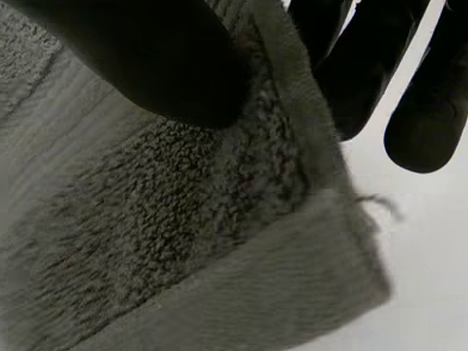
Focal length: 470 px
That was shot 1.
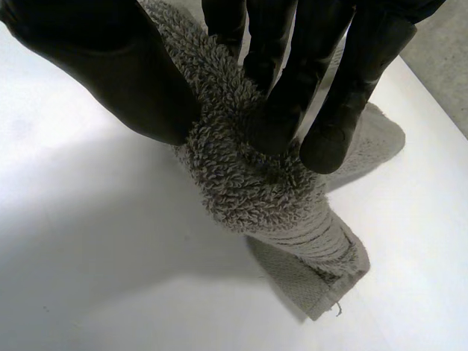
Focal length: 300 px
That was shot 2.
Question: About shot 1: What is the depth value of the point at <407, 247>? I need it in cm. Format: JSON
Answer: {"result_cm": 43.7}

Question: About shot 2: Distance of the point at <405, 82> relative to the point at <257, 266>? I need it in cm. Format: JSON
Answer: {"result_cm": 49.0}

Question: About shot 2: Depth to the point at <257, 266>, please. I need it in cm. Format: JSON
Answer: {"result_cm": 29.9}

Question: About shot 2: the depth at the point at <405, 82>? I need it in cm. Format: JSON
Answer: {"result_cm": 56.6}

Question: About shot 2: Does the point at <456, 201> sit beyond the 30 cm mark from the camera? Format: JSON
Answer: {"result": true}

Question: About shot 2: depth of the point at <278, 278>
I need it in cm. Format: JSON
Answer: {"result_cm": 29.6}

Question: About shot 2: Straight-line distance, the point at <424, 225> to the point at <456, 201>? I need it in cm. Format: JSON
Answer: {"result_cm": 10.4}

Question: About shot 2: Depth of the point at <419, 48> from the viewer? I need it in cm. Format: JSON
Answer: {"result_cm": 60.4}

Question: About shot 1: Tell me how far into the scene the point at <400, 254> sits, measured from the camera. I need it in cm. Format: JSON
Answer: {"result_cm": 43.3}

